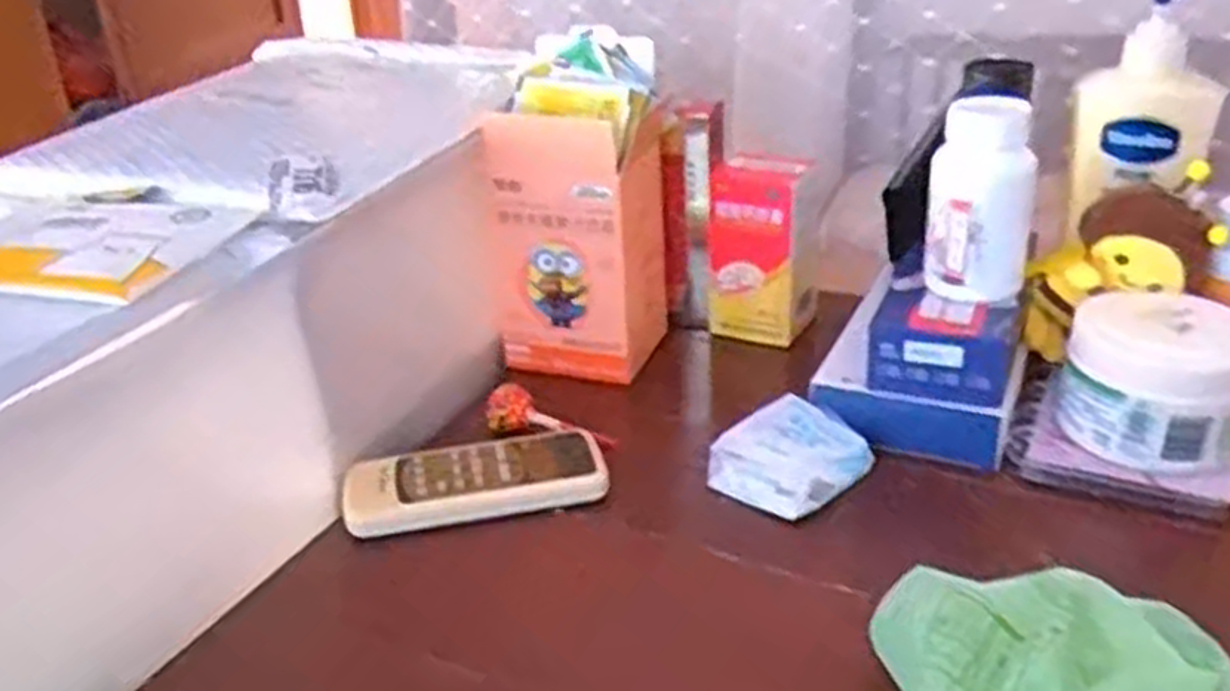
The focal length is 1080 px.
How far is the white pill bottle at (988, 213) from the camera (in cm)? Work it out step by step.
Edges: (990, 96), (973, 303)
Actual size parallel to the image plane ≈ 11.0 cm
Size in pixels = √((990 − 973)² + (303 − 96)²) = 208 px
Depth = focal length × actual size / size in pixels = 1080 × 11.0 / 208 = 57.1 cm
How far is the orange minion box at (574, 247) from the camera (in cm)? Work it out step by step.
Edges: (571, 117), (579, 378)
Actual size parallel to the image plane ≈ 16.1 cm
Size in pixels = √((579 − 571)² + (378 − 117)²) = 261 px
Depth = focal length × actual size / size in pixels = 1080 × 16.1 / 261 = 66.6 cm
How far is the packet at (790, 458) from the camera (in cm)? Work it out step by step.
Edges: (730, 498), (841, 420)
Actual size parallel to the image plane ≈ 7.1 cm
Size in pixels = √((841 − 730)² + (498 − 420)²) = 136 px
Depth = focal length × actual size / size in pixels = 1080 × 7.1 / 136 = 56.4 cm
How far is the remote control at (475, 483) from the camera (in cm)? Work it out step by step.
Edges: (341, 505), (606, 463)
Actual size parallel to the image plane ≈ 14.0 cm
Size in pixels = √((606 − 341)² + (505 − 463)²) = 268 px
Depth = focal length × actual size / size in pixels = 1080 × 14.0 / 268 = 56.4 cm
